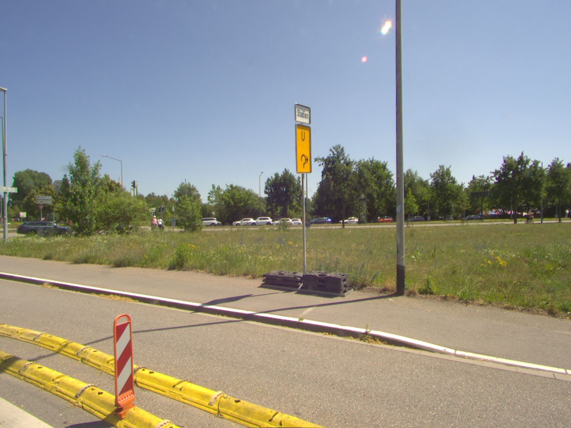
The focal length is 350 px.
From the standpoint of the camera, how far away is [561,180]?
5657 cm

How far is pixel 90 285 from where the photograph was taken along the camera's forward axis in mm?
7849

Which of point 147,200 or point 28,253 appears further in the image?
point 147,200

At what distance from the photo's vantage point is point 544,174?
52.7 meters

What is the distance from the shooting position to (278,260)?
9980mm

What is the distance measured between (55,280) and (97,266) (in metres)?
2.06

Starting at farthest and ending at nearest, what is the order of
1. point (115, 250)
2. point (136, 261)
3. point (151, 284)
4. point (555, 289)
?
point (115, 250)
point (136, 261)
point (151, 284)
point (555, 289)

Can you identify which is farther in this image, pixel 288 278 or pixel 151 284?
pixel 151 284

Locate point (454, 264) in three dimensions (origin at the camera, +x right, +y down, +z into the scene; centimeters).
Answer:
(440, 128, 919)

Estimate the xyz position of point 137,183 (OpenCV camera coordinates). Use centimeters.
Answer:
(-1852, -361, 4361)

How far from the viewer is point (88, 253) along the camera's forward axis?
1187cm

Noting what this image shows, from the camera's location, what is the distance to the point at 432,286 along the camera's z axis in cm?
646

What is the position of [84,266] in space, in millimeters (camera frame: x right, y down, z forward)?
(-6255, 1568, 10791)

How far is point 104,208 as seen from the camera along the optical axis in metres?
25.6

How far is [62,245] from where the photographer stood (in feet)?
51.5

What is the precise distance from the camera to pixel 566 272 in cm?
824

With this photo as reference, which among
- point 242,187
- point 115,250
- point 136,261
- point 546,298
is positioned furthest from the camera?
point 242,187

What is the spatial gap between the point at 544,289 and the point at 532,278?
78 cm

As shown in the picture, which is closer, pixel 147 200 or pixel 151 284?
pixel 151 284

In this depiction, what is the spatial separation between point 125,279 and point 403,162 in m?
6.84

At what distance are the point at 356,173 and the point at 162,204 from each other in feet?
91.5

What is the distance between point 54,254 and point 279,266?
940cm

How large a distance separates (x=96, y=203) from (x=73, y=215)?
1.61m
